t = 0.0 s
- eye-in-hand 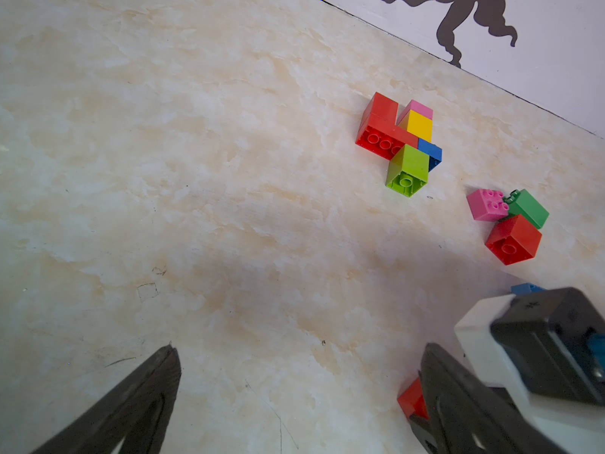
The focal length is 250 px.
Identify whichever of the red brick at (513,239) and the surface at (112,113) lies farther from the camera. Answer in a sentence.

When the red brick at (513,239) and the surface at (112,113) are compared by camera distance, the farther is the red brick at (513,239).

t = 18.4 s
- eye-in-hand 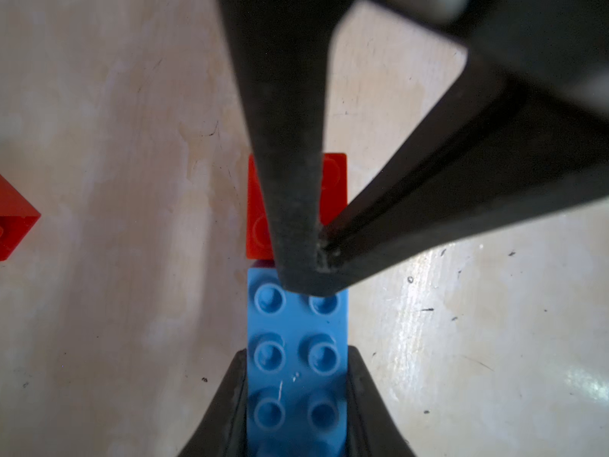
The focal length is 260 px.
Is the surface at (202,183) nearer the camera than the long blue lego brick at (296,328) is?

Nope

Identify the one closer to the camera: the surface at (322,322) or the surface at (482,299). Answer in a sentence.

Depth-wise, of the surface at (322,322) and the surface at (482,299), the nearer is the surface at (322,322).

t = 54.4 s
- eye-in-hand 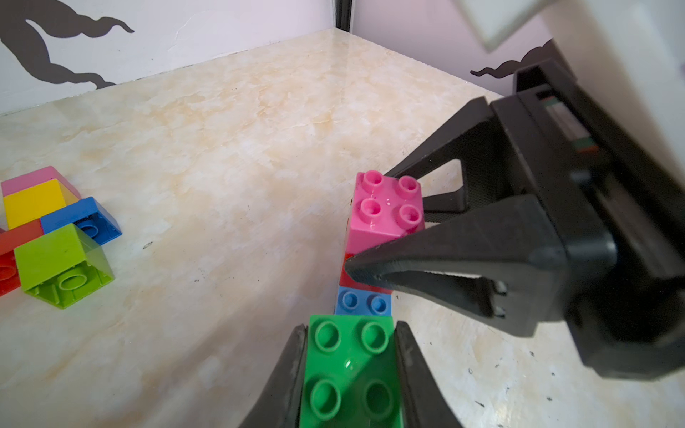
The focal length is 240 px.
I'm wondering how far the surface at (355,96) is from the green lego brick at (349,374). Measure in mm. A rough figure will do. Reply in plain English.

Straight-line distance, the green lego brick at (349,374) to the surface at (355,96): 403 mm.

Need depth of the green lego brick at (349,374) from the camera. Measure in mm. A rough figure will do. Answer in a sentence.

In camera coordinates, the green lego brick at (349,374) has a depth of 77 mm.

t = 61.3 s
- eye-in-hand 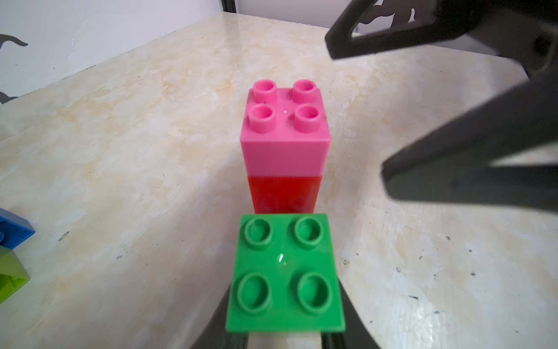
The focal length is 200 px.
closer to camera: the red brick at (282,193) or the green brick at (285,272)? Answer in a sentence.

In this photo, of the red brick at (282,193) and the green brick at (285,272), the one closer to the camera is the green brick.

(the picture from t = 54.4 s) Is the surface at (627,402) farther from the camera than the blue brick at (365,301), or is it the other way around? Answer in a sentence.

Of the surface at (627,402) and the blue brick at (365,301), the more remote from the camera is the surface at (627,402).

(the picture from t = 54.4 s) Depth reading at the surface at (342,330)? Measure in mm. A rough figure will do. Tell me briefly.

The camera depth at the surface at (342,330) is 86 mm.

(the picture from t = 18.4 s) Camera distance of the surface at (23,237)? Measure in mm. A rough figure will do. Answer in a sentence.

The camera is separated from the surface at (23,237) by 131 mm.

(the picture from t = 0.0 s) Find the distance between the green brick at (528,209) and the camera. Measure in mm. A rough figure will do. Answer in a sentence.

The camera depth at the green brick at (528,209) is 306 mm.

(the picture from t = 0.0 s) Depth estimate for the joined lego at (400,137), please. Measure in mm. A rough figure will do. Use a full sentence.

The camera's distance to the joined lego at (400,137) comes out to 289 mm.

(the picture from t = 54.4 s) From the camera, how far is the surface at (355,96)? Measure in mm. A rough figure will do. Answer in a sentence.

In camera coordinates, the surface at (355,96) has a depth of 410 mm.

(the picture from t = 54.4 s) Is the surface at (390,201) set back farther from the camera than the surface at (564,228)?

Yep

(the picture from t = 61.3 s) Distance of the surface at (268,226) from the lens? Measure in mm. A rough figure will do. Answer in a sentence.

The photo places the surface at (268,226) at a depth of 67 mm.

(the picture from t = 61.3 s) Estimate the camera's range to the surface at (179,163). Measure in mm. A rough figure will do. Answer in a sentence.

Relative to the camera, the surface at (179,163) sits at a depth of 216 mm.

